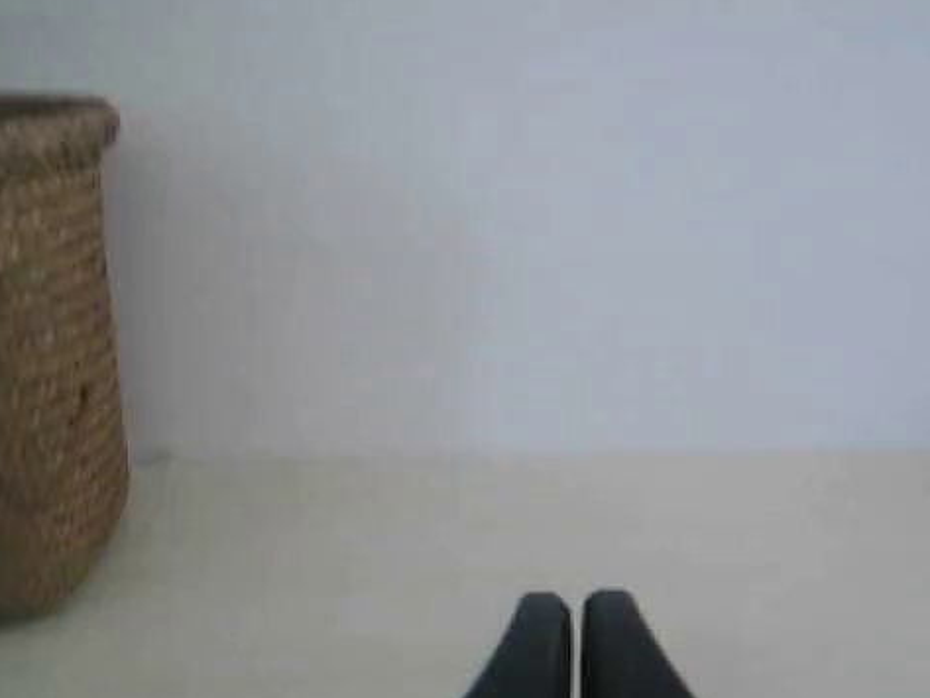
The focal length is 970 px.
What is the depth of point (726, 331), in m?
0.669
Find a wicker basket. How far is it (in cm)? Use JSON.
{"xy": [38, 354], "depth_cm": 47.4}
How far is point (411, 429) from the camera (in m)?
0.680
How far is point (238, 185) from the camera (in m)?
0.606
